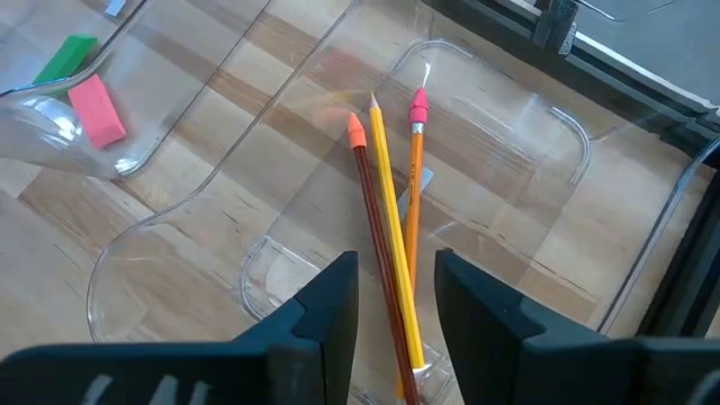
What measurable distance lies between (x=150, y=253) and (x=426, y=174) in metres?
0.19

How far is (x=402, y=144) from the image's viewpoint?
0.822 ft

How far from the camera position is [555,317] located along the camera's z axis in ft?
0.22

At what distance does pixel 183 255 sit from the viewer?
237mm

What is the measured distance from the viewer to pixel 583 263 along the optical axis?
23.5 cm

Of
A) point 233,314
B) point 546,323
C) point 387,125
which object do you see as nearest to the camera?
point 546,323

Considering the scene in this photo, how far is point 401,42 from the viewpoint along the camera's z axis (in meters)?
0.27

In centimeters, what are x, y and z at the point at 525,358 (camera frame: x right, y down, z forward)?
(2.6, 2.5, 5.8)

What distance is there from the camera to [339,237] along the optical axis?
0.784ft

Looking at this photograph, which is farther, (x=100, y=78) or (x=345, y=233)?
(x=100, y=78)

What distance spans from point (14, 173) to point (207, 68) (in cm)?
14.9

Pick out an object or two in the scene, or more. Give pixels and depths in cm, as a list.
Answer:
- green eraser [65, 56]: 25.0 cm
- pink eraser [96, 113]: 24.6 cm

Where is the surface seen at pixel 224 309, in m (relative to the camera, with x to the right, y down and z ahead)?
(-0.090, 0.067, 0.230)

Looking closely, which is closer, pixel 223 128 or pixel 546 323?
pixel 546 323

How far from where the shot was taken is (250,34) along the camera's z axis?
0.27 metres

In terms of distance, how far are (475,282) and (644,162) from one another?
24.0 cm

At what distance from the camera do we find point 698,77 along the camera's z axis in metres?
0.26

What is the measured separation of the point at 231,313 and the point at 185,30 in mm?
208
